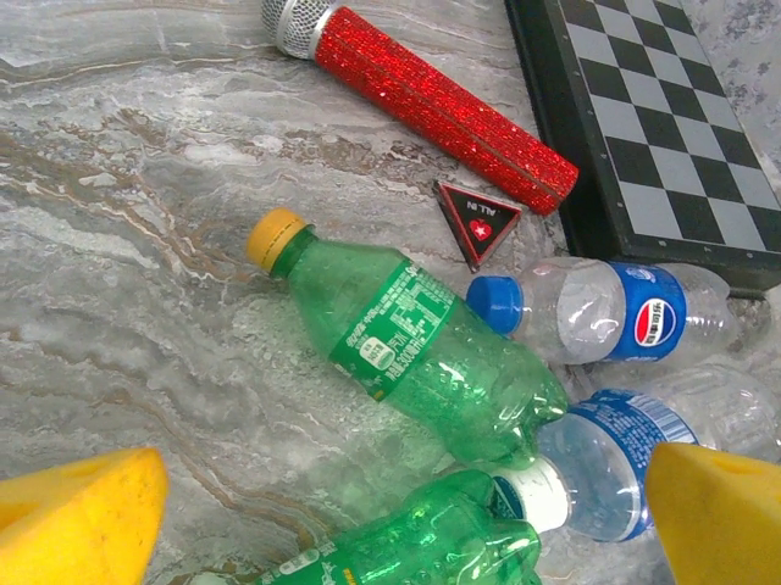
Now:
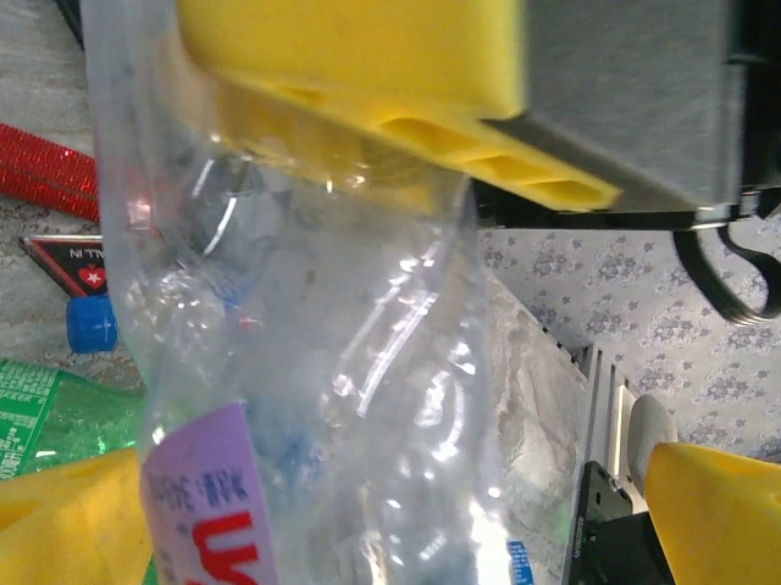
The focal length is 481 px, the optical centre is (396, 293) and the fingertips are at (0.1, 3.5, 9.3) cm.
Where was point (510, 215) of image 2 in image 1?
out of view
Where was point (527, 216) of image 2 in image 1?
out of view
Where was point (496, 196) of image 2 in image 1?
out of view
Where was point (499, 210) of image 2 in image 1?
out of view
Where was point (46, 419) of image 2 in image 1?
[446, 325]
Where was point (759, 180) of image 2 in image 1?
out of view
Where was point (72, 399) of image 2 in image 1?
[466, 317]
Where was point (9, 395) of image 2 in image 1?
[425, 291]
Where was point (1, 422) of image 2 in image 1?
[416, 311]
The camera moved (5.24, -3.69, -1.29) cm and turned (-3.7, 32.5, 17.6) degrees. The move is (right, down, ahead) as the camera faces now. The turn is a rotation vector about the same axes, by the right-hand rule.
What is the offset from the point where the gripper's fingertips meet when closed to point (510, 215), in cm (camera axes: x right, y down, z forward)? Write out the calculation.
In image 1: out of view, so can't triangulate
Depth: about 12.2 cm
Right of the camera = (x - centre x) * depth / focal length = (510 - 396) * 12.2 / 481 = 2.9 cm
Down from the camera = (y - centre y) * depth / focal length = (215 - 293) * 12.2 / 481 = -2.0 cm
Offset = (right, down, depth) - fingertips = (2.9, -2.0, 12.2) - (0.1, 3.5, 9.3) = (2.8, -5.5, 2.9) cm
Is that point where the fingertips would close? no
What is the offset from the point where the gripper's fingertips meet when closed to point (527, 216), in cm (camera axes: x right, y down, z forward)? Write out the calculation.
In image 1: out of view, so can't triangulate
Depth: about 11.8 cm
Right of the camera = (x - centre x) * depth / focal length = (527 - 396) * 11.8 / 481 = 3.2 cm
Down from the camera = (y - centre y) * depth / focal length = (216 - 293) * 11.8 / 481 = -1.9 cm
Offset = (right, down, depth) - fingertips = (3.2, -1.9, 11.8) - (0.1, 3.5, 9.3) = (3.1, -5.4, 2.5) cm
Is that point where the fingertips would close? no
